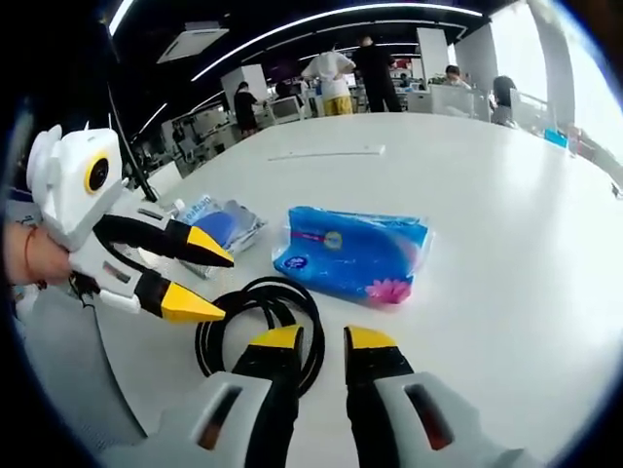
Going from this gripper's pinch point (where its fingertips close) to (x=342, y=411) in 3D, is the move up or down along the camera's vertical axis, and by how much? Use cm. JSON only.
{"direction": "down", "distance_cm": 6.0}

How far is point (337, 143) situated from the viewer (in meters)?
0.493

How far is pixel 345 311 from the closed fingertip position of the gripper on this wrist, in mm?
33

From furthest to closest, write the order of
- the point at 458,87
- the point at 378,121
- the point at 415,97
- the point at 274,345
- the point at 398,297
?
the point at 415,97, the point at 458,87, the point at 378,121, the point at 398,297, the point at 274,345

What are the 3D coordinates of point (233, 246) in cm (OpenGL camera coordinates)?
(-9.9, -1.0, -21.9)

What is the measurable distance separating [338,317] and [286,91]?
3.404 m

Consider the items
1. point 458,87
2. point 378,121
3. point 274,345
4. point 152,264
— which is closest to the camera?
point 274,345

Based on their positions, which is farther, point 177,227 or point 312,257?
point 312,257

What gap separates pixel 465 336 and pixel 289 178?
0.366m

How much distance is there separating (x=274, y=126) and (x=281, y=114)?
79.37 inches

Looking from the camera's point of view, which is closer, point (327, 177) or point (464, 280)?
point (464, 280)

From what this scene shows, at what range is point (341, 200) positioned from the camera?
28.3 cm

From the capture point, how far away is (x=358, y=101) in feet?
9.899

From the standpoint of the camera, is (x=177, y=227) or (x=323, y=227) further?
(x=323, y=227)

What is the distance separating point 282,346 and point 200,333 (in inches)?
4.66

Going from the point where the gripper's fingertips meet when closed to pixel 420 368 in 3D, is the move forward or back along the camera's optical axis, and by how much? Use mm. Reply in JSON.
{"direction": "back", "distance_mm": 19}

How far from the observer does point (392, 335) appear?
13.4cm

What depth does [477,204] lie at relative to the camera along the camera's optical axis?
0.713 ft

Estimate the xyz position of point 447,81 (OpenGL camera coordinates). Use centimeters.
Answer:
(127.2, 155.9, -130.8)

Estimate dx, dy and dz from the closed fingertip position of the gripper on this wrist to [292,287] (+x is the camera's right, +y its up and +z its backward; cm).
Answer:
(-3.6, 1.1, -5.1)

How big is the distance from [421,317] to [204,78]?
653.7 centimetres

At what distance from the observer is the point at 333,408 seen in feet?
0.335

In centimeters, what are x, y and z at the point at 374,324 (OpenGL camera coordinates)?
(4.2, -6.7, -14.5)

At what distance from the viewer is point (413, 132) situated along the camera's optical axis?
49.0 centimetres

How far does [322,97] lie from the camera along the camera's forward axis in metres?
2.161

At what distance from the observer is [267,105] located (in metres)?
2.622

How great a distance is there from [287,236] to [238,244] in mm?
61
